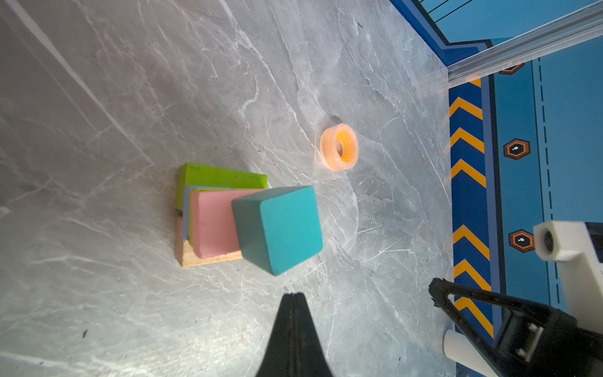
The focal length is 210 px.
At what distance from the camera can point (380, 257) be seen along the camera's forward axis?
1.064 feet

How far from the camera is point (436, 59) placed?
50.7cm

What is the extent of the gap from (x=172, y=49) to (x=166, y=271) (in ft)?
0.511

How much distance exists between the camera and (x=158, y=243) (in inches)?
5.80

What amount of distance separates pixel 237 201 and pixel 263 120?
0.413ft

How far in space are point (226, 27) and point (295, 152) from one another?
123mm

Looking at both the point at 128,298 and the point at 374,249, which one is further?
the point at 374,249

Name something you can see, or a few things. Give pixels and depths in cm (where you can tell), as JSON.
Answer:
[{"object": "orange tape ring", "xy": [339, 148]}, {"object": "pink brick", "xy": [211, 224], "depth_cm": 9.9}, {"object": "teal cube", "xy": [281, 228], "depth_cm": 8.8}]

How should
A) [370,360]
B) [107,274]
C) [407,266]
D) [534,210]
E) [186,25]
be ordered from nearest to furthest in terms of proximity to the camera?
[107,274], [186,25], [370,360], [407,266], [534,210]

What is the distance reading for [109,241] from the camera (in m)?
0.131

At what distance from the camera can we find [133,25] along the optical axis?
0.465 ft

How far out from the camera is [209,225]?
0.098 m

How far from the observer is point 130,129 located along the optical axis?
13.9cm

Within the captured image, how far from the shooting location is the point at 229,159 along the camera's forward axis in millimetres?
182

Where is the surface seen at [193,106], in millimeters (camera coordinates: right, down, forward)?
(-87, -61, 165)

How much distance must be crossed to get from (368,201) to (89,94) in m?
0.303

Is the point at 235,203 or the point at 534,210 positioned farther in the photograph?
the point at 534,210

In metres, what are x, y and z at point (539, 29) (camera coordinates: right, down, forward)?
(0.519, -0.324, 0.476)
